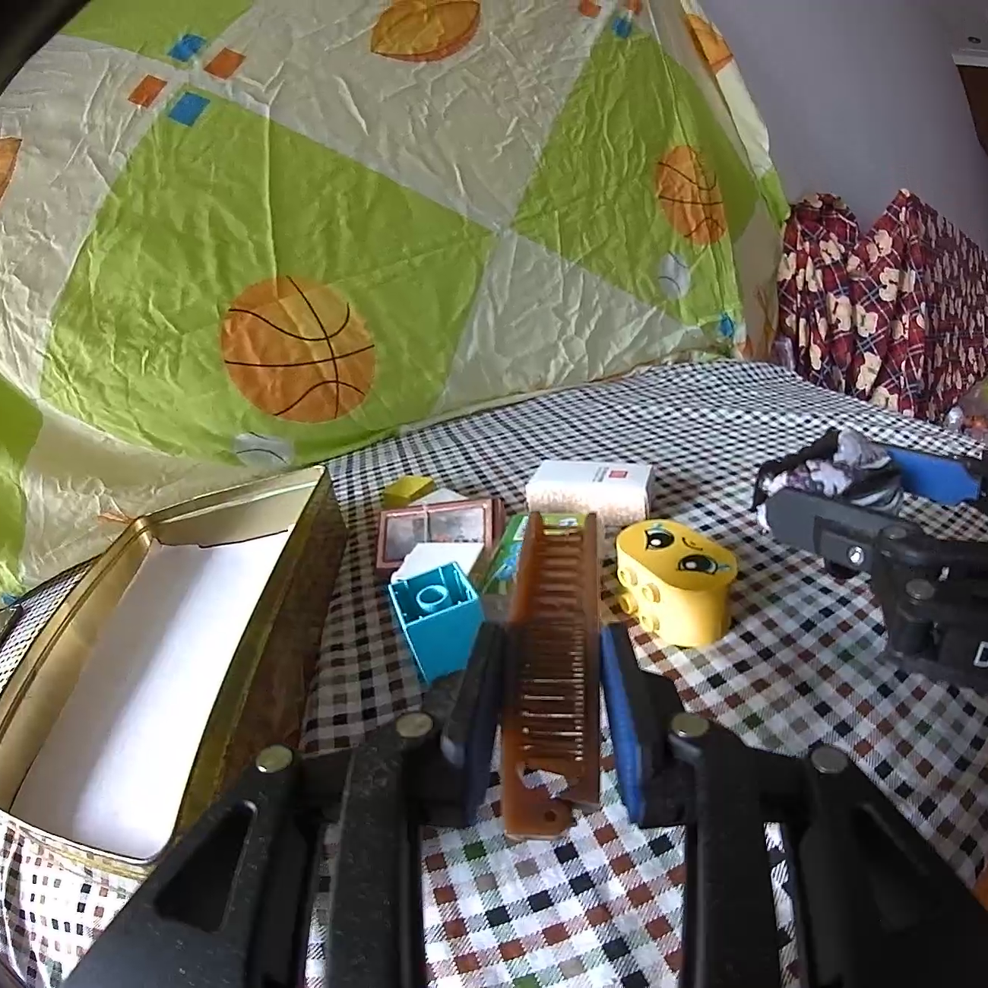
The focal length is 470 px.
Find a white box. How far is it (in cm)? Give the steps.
Pixel: (617, 492)
Endpoints: (526, 489), (651, 495)
Size in the image = sqrt((651 - 526)^2 + (495 - 489)^2) = 125 px
True size: about 7.8 cm
Depth = focal length * true size / size in the image = 470 * 7.8 / 125 = 29.3 cm
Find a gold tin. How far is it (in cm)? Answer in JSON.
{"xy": [262, 695], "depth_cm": 14.3}
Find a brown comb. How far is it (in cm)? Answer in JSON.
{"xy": [549, 711], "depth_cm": 10.2}
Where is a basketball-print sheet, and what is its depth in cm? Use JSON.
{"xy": [250, 238], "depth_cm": 31.0}
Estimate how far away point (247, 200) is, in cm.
29.1
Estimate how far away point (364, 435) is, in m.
0.467
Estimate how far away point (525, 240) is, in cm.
45.4
